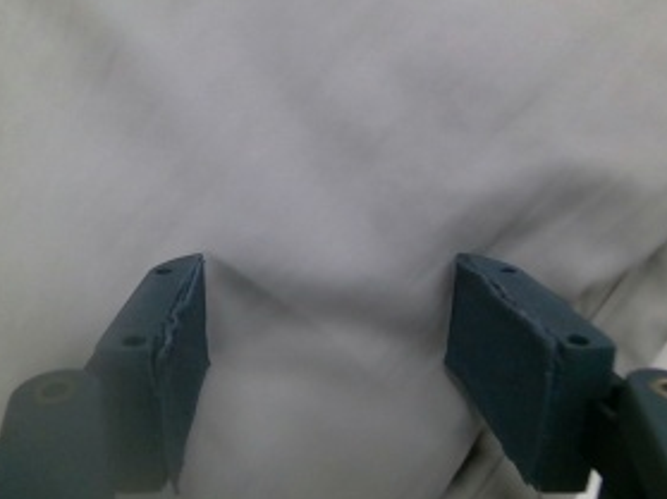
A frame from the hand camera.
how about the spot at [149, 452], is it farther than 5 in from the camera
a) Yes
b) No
b
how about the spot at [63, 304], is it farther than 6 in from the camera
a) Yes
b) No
b
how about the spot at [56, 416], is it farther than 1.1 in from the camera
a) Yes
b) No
a
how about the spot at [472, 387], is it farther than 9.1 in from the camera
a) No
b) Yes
a
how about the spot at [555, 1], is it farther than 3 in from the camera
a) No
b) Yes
b
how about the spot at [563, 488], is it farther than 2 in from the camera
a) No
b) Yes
b
